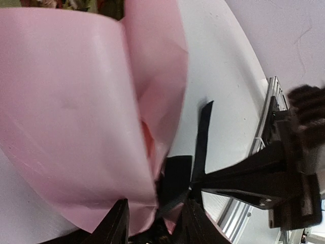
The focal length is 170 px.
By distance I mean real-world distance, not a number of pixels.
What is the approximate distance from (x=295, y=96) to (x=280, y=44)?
53.4cm

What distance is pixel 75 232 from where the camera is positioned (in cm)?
13.8

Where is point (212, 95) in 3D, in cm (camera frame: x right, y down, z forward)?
(9.5, -4.1, 29.2)

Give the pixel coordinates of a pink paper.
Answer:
[76,101]

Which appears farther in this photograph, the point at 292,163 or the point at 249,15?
the point at 249,15

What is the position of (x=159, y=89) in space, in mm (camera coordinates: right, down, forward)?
(1, -24, 143)

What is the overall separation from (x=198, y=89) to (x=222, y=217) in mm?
239

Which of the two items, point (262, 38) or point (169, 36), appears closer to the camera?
point (169, 36)

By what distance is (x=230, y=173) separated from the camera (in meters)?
0.134

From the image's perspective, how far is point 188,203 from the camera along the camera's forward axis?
0.086 m

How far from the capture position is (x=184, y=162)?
152 millimetres

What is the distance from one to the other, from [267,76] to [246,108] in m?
0.264

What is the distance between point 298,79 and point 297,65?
0.057 m

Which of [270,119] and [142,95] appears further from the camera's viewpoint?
[270,119]

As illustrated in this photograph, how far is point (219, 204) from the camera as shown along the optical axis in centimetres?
27.3

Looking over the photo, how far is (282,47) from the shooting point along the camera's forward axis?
0.425 metres

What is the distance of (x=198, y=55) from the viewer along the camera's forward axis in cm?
28.5

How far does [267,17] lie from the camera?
391mm
